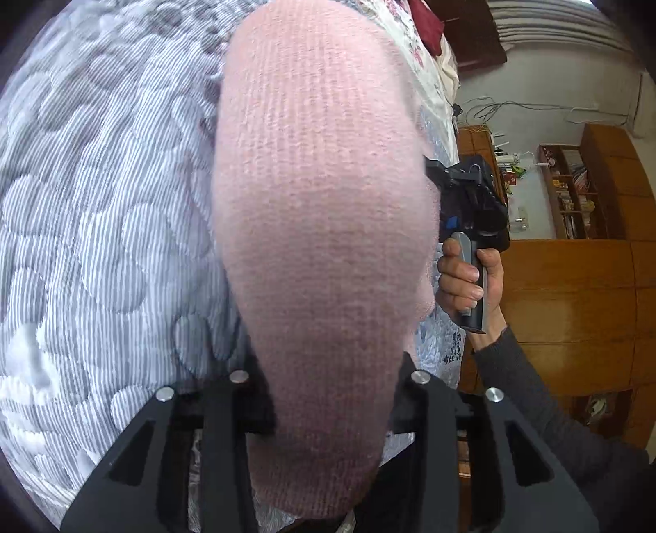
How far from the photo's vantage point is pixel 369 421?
0.210ft

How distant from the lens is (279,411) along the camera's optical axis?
66 mm

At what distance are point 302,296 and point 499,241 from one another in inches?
10.92

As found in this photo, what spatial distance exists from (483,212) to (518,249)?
173.4 cm

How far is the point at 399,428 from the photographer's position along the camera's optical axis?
0.063 meters

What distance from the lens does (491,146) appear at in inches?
69.02

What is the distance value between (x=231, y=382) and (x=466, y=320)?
25.7 centimetres

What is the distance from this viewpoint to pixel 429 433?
0.049 m

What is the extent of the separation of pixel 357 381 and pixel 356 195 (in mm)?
48

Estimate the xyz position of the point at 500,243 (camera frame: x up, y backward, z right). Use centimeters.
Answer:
(3.0, -24.6, 20.1)

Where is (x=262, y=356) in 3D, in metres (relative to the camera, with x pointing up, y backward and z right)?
(-0.025, -0.066, -0.019)

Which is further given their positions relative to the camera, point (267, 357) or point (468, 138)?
point (468, 138)

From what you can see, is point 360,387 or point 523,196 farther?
point 523,196

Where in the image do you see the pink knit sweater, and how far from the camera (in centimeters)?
(323, 229), 5.7 centimeters

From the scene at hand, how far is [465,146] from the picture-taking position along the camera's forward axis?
189.6 centimetres

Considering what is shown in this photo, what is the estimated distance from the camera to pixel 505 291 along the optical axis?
57.19 inches

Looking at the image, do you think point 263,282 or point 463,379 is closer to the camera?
point 263,282

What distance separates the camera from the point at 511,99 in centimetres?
140.5
